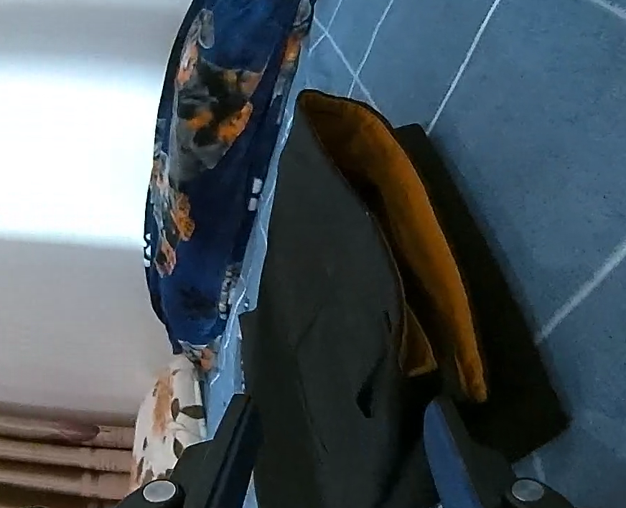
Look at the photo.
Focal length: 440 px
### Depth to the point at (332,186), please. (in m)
0.187 m

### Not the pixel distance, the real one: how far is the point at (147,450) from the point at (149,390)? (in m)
0.257 m

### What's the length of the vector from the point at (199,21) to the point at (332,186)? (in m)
0.486 m

